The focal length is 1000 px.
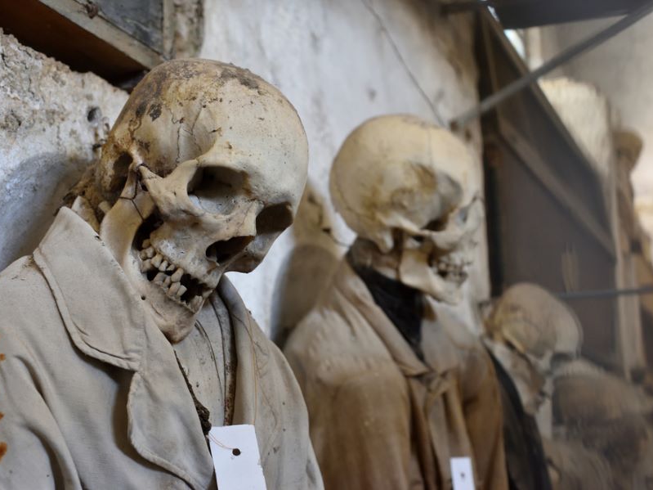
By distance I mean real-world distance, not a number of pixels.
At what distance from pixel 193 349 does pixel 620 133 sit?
9.34 feet

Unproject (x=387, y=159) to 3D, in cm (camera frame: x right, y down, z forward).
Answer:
(12, -17, 196)

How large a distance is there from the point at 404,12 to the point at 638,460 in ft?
4.72

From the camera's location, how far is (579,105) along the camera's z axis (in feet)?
12.1

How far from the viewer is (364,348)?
1894 mm

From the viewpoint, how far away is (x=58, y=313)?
1187 mm

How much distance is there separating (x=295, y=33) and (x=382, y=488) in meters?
1.09

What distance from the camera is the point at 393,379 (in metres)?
1.86

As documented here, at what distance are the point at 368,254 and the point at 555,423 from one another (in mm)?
865

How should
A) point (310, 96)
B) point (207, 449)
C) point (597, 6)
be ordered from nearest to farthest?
point (207, 449), point (310, 96), point (597, 6)

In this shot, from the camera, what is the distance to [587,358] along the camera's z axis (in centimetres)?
283

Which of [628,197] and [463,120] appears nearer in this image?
[463,120]

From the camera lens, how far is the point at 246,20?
212 cm

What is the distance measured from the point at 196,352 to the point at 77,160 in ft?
1.36

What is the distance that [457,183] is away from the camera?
6.41 ft

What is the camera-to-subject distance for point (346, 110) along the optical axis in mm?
2506

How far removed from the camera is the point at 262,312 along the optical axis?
2007mm

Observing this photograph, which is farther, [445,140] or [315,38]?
[315,38]

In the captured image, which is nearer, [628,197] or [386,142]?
[386,142]

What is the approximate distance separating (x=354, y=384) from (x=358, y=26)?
117 cm

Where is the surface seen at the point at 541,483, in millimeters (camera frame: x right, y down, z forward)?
(498, 552, 2319)

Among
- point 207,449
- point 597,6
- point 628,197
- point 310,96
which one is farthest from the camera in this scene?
point 628,197

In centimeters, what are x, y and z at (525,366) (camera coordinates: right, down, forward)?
(53, 32, 264)
